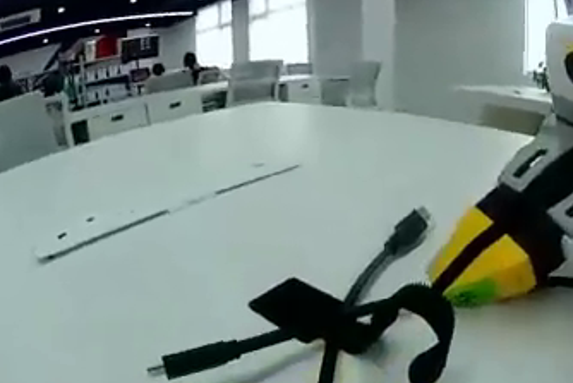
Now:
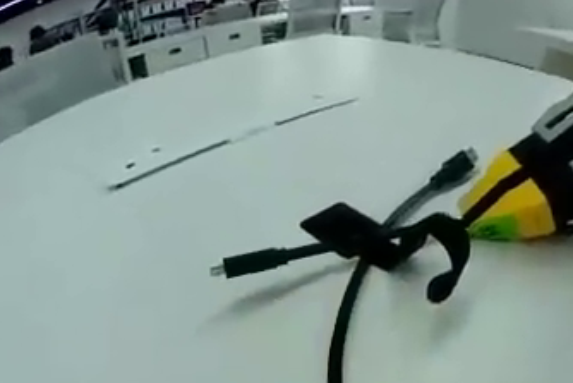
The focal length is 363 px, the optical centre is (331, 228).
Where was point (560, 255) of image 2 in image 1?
[540, 310]
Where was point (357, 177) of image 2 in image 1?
[304, 245]
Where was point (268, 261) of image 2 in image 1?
[217, 357]
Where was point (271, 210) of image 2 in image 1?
[216, 284]
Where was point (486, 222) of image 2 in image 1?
[462, 288]
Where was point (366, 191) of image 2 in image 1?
[316, 261]
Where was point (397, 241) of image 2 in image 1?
[366, 319]
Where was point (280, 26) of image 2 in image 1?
[220, 95]
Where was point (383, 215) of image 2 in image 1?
[342, 290]
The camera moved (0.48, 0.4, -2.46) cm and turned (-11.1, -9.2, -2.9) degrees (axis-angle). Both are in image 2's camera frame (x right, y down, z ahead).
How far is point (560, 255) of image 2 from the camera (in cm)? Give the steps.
In image 1: (540, 310)
Lens distortion: too large to triangulate
Depth by eye ≈ 17.8 cm
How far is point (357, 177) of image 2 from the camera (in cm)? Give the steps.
In image 1: (304, 245)
Lens distortion: small
Corrected for the turn = (304, 245) rotated by (11.1, 9.2, 2.9) degrees = (364, 174)
Shift in x = 364 - 357 = 7 px, too small to triangulate
Depth by eye ≈ 25.6 cm
